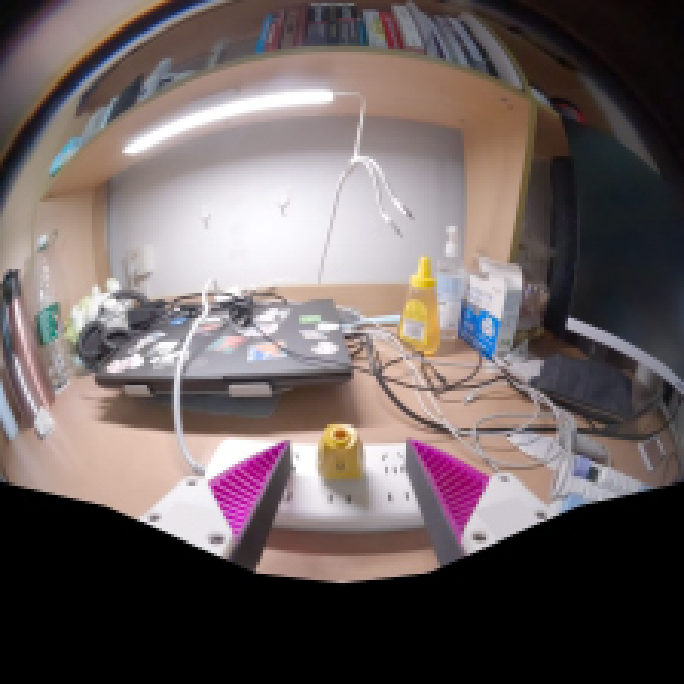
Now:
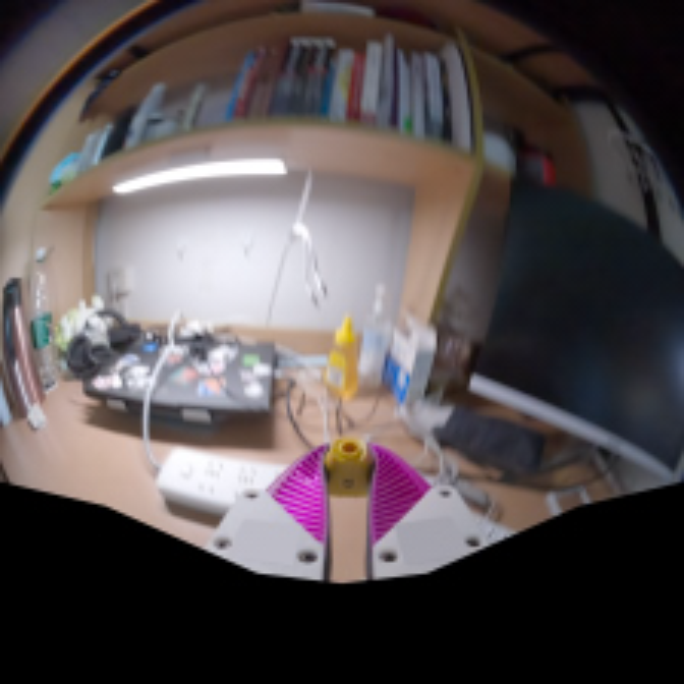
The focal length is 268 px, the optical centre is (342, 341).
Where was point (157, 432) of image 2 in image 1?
[193, 420]
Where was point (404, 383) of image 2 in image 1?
[492, 333]
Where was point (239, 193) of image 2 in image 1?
[268, 150]
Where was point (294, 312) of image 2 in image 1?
[344, 272]
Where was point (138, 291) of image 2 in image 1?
[160, 270]
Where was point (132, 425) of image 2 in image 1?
[160, 415]
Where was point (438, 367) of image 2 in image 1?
[523, 314]
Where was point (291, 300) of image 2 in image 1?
[339, 259]
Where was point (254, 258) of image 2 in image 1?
[293, 215]
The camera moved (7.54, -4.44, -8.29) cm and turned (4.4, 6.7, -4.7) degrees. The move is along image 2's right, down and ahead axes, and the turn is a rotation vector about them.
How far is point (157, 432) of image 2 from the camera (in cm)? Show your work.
Match in image 1: (193, 420)
Lens distortion: too large to triangulate
Depth by eye ≈ 32.1 cm
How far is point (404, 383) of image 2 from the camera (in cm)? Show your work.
Match in image 1: (492, 333)
Lens distortion: too large to triangulate
Depth by eye ≈ 48.5 cm
